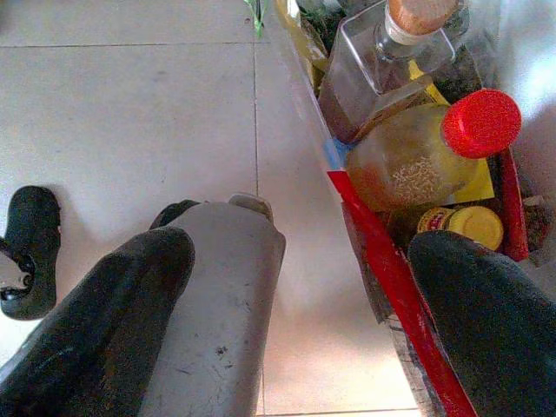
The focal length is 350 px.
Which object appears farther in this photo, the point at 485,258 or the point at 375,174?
the point at 375,174

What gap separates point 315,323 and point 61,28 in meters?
0.660

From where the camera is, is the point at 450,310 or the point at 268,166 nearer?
the point at 450,310

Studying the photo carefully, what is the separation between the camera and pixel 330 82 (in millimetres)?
301

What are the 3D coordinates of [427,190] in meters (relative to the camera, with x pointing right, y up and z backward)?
(0.097, 0.009, -0.228)

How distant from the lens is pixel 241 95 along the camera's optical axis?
60.3cm

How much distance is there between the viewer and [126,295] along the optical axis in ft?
0.219

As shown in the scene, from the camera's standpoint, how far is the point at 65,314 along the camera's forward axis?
6.2 centimetres

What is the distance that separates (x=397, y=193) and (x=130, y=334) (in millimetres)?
209

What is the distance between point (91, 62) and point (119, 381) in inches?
25.90

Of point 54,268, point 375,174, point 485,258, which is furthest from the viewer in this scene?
point 54,268

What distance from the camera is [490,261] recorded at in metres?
0.075

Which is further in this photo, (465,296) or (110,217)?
(110,217)

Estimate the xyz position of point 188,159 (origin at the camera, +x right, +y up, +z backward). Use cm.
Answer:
(-15.2, 7.6, -59.3)

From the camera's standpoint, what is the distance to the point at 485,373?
71 mm

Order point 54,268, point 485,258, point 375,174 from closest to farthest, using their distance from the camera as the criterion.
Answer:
point 485,258 → point 375,174 → point 54,268

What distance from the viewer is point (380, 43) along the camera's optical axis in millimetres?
216

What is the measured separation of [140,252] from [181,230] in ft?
0.078

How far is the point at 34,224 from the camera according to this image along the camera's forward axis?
1.823 feet

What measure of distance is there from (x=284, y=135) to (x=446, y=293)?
0.538 meters

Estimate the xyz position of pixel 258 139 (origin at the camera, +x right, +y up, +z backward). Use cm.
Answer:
(-3.4, 11.1, -60.1)

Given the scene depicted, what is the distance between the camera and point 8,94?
1.934 feet

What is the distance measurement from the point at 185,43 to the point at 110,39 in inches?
4.97
